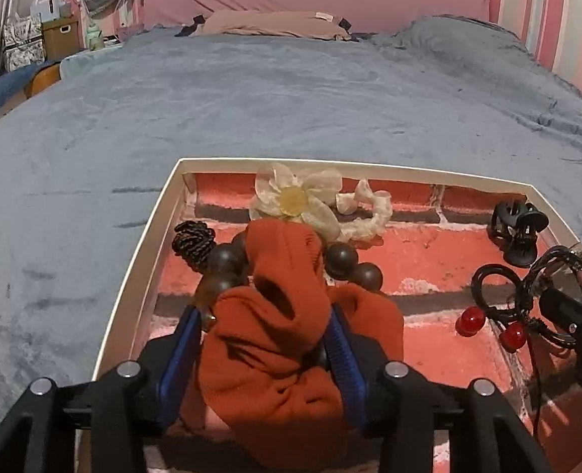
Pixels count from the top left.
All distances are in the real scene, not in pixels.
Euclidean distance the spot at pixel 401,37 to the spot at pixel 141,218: 59.9 inches
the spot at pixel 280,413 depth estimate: 3.6 inches
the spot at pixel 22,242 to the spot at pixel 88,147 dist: 6.2 inches
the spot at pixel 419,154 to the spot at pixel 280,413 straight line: 12.4 inches
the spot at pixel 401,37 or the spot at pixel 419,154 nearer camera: the spot at pixel 419,154
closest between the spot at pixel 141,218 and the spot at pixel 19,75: the spot at pixel 141,218
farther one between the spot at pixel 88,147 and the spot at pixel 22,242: the spot at pixel 88,147
